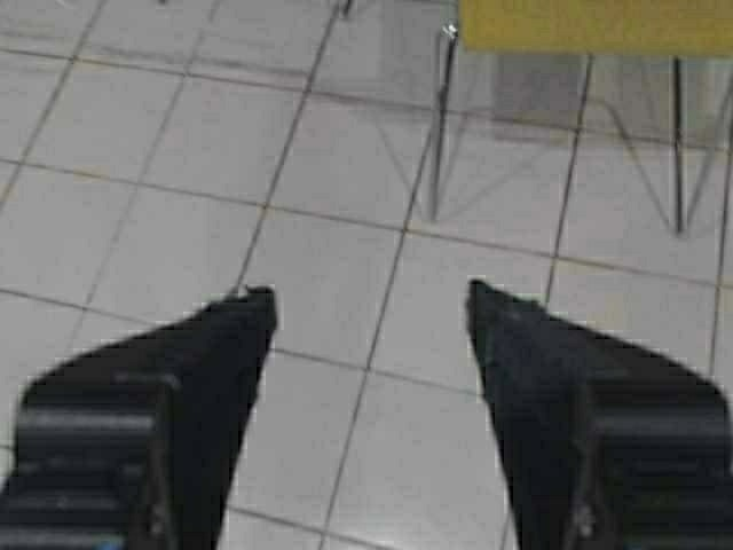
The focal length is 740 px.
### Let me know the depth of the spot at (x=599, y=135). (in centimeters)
about 148.0 cm

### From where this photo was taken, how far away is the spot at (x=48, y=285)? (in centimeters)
about 145.8 cm

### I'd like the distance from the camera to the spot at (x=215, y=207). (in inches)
about 59.1 in

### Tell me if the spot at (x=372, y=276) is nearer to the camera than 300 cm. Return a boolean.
true

